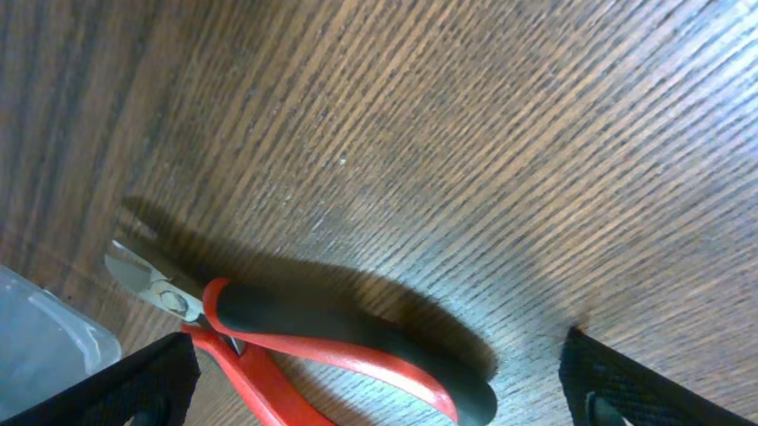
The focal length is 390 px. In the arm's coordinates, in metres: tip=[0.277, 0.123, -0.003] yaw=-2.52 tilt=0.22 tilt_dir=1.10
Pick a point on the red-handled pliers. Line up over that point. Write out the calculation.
Red-handled pliers: at (320, 347)
Where the gripper would land: (374, 352)
Error right in the picture ≈ -0.013 m
Error up in the picture ≈ 0.003 m
Picture right, in the arm's axes = (cos(yaw), sin(yaw)) = (cos(-2.52), sin(-2.52)) = (-0.813, -0.582)
Picture up, in the arm's axes = (-sin(yaw), cos(yaw)) = (0.582, -0.813)
Move = error right * picture right + error up * picture up = -0.013 * (-0.813, -0.582) + 0.003 * (0.582, -0.813) = (0.012, 0.005) m
Target = tip + move = (0.277, 0.123) + (0.012, 0.005) = (0.289, 0.128) m
Length of the move = sqrt(0.012^2 + 0.005^2) = 0.013 m
Lined up before moving (within 0.02 m)? 0.013 < 0.02, so yes
